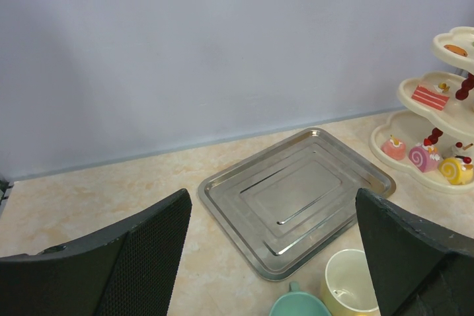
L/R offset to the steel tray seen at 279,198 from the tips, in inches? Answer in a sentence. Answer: The arm's lateral step to align the jaws with the steel tray seen at 279,198 is 0.5 inches right.
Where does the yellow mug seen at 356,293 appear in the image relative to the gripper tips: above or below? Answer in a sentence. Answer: The yellow mug seen at 356,293 appears below the gripper tips in the image.
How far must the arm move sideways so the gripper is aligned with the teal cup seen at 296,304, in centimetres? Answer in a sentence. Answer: Lining my fingers up with the teal cup seen at 296,304 takes a sideways move of 3.2 centimetres right.
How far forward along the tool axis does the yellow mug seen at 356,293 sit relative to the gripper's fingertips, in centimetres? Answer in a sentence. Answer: The yellow mug seen at 356,293 lies ahead of the gripper tips, along the gripper axis, by 3.6 centimetres.
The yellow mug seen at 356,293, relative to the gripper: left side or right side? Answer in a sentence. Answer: In this image, the yellow mug seen at 356,293 sits on the gripper's right.
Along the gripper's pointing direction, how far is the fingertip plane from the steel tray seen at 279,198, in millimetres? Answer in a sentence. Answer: The approach depth from the fingertips to the steel tray seen at 279,198 is about 227 millimetres.
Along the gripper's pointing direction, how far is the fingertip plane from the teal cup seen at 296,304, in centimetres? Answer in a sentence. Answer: Counting only the direction the gripper points, the teal cup seen at 296,304 is ahead of the jaw tips by 1.6 centimetres.
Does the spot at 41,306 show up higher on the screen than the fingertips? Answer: No.
